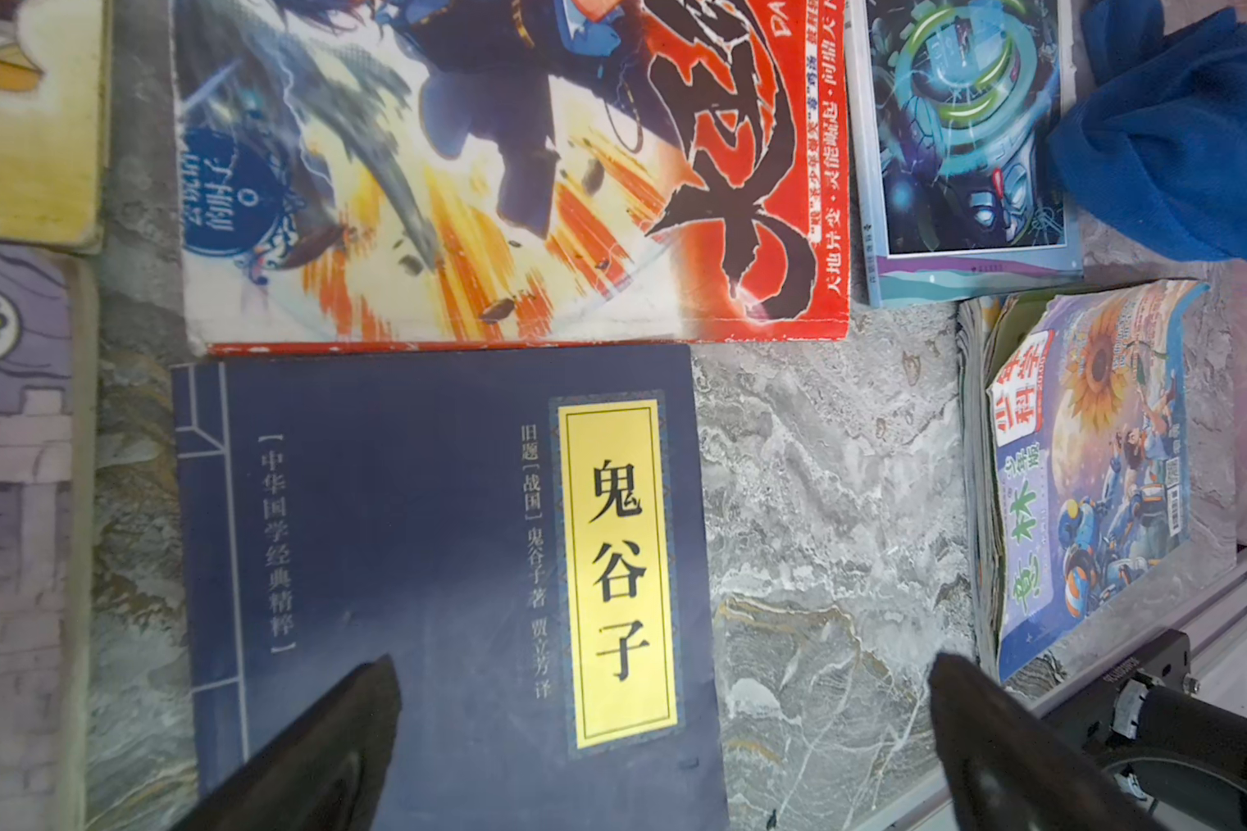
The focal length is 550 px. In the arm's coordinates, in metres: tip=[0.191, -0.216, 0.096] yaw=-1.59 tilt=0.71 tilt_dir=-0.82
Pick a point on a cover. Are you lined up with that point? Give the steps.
Cover: at (962, 20)
Where the gripper would land if lowered vertically: (529, 562)
Error right in the image ≈ 0.222 m
Error up in the image ≈ 0.214 m
Image right, in the arm's axes = (cos(yaw), sin(yaw)) = (cos(-1.59), sin(-1.59)) = (-0.019, -1.000)
Image up, in the arm's axes = (-sin(yaw), cos(yaw)) = (1.000, -0.019)
Move = error right * image right + error up * image up = 0.222 * (-0.019, -1.000) + 0.214 * (1.000, -0.019) = (0.210, -0.226) m
New position = tip + move = (0.191, -0.216) + (0.210, -0.226) = (0.401, -0.442) m
Length of the move = sqrt(0.210^2 + (-0.226)^2) = 0.309 m
Lined up (within 0.02 m)? 0.309 >= 0.02, so no
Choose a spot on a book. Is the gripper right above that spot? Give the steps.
Book: at (448, 512)
Where the gripper would land if lowered vertically: (529, 562)
Error right in the image ≈ -0.020 m
Error up in the image ≈ 0.015 m
Image right, in the arm's axes = (cos(yaw), sin(yaw)) = (cos(-1.59), sin(-1.59)) = (-0.019, -1.000)
Image up, in the arm's axes = (-sin(yaw), cos(yaw)) = (1.000, -0.019)
Move = error right * image right + error up * image up = -0.020 * (-0.019, -1.000) + 0.015 * (1.000, -0.019) = (0.015, 0.020) m
New position = tip + move = (0.191, -0.216) + (0.015, 0.020) = (0.206, -0.196) m
Length of the move = sqrt(0.015^2 + 0.020^2) = 0.025 m
Lined up (within 0.02 m)? 0.025 >= 0.02, so no
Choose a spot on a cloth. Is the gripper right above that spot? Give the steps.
Cloth: at (1235, 150)
Where the gripper would land if lowered vertically: (529, 562)
Error right in the image ≈ 0.337 m
Error up in the image ≈ 0.153 m
Image right, in the arm's axes = (cos(yaw), sin(yaw)) = (cos(-1.59), sin(-1.59)) = (-0.019, -1.000)
Image up, in the arm's axes = (-sin(yaw), cos(yaw)) = (1.000, -0.019)
Move = error right * image right + error up * image up = 0.337 * (-0.019, -1.000) + 0.153 * (1.000, -0.019) = (0.147, -0.340) m
New position = tip + move = (0.191, -0.216) + (0.147, -0.340) = (0.338, -0.556) m
Length of the move = sqrt(0.147^2 + (-0.340)^2) = 0.370 m
Lined up (within 0.02 m)? 0.370 >= 0.02, so no
